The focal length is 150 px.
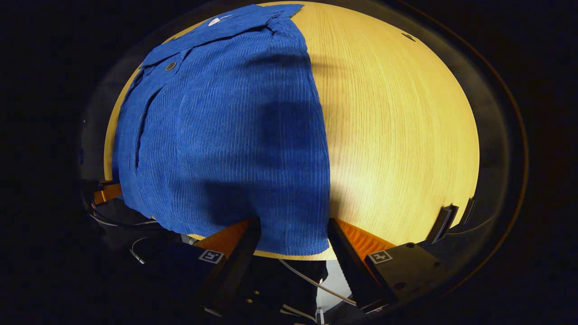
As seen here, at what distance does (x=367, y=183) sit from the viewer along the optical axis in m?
0.128

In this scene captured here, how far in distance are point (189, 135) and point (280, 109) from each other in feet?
0.327

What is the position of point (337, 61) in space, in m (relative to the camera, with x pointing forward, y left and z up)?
(0.122, -0.057, 0.143)

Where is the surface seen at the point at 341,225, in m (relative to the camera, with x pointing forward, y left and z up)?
(0.117, -0.047, -0.062)

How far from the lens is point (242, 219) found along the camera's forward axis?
0.419 feet

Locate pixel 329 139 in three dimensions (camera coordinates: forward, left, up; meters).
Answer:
(0.127, -0.036, 0.027)

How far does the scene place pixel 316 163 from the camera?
123 mm

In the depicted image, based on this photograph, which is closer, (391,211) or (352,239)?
(352,239)

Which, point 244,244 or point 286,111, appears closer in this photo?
point 244,244

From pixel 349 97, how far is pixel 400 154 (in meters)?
0.090

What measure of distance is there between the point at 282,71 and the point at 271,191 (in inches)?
5.30

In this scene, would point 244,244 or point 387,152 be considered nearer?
point 244,244

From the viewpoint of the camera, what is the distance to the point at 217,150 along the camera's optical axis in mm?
123

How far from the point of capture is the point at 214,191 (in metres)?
0.128

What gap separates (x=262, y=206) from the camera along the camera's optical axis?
12.8 centimetres

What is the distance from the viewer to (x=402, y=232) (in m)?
0.130

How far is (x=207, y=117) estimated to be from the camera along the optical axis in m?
0.122

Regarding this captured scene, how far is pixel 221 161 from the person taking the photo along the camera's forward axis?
0.125 metres

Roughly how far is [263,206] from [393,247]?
0.392 feet

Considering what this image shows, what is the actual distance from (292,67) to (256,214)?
17.1cm

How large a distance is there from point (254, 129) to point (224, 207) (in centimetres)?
9.0
